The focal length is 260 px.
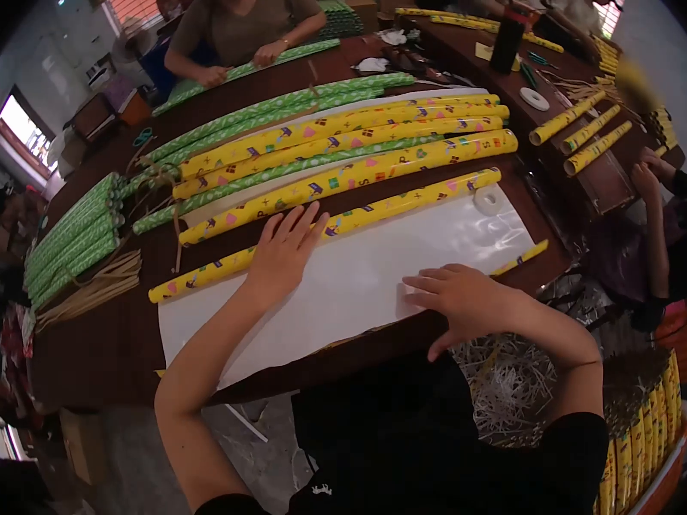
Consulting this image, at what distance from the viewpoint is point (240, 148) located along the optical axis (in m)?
0.415

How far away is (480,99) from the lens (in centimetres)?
46.6

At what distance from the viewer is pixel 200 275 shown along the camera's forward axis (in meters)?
0.400

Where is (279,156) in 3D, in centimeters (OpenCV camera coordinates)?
(-11.7, -18.3, 44.7)

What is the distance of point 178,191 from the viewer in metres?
0.443

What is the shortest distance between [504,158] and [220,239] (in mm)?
638

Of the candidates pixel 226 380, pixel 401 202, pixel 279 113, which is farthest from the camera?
pixel 279 113

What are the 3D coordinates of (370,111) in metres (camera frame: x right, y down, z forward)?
(0.048, -0.269, 0.432)

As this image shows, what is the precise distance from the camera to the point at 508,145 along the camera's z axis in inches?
16.93

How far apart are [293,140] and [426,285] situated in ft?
1.075

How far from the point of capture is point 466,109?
0.442 metres

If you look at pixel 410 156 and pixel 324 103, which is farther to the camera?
pixel 324 103

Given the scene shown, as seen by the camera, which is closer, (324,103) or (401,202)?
(401,202)

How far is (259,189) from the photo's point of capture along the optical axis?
0.425 m

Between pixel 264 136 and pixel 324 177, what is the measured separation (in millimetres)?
134

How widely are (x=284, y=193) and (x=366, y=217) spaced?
0.142 metres

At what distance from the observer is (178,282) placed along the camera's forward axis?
1.312 feet

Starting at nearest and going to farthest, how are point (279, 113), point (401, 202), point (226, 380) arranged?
point (226, 380)
point (401, 202)
point (279, 113)

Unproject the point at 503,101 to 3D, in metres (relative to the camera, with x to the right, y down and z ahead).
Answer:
(0.373, -0.367, 0.452)

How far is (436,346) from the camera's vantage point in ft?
0.993

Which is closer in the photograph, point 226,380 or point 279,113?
point 226,380

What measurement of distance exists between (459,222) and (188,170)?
0.494 m

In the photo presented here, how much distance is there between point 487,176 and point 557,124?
0.791 feet
